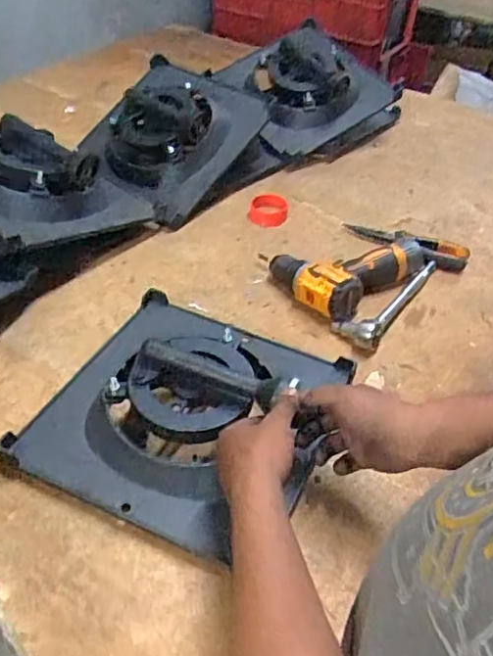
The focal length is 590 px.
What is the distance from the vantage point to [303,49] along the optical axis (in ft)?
4.059

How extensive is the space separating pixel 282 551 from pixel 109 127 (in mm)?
854

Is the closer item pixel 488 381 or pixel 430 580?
pixel 430 580

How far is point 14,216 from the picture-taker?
2.630 ft

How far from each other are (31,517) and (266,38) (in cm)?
167.7

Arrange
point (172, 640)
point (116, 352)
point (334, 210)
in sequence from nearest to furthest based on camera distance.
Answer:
point (172, 640) → point (116, 352) → point (334, 210)

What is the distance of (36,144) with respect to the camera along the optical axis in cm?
84.1

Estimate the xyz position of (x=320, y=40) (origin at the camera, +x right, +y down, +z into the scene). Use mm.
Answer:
(157, -612, 1259)

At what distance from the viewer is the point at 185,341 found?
2.353ft

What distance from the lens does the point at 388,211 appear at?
3.485ft

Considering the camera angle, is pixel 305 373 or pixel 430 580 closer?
pixel 430 580

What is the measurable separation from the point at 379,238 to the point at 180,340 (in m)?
0.447

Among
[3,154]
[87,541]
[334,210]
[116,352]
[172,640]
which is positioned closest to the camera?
[172,640]

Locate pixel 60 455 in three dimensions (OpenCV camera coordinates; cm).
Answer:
(-19.0, 13.1, 61.6)

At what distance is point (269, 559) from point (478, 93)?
2.281 metres

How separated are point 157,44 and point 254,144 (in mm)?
694

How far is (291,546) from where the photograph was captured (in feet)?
1.446

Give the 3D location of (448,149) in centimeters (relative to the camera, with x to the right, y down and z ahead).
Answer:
(43.7, -38.7, 127.2)

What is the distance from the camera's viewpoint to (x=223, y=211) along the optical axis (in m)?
1.047

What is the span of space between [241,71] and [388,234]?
47.7 cm

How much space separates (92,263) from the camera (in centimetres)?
87.4

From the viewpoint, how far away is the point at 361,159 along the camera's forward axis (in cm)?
121.6
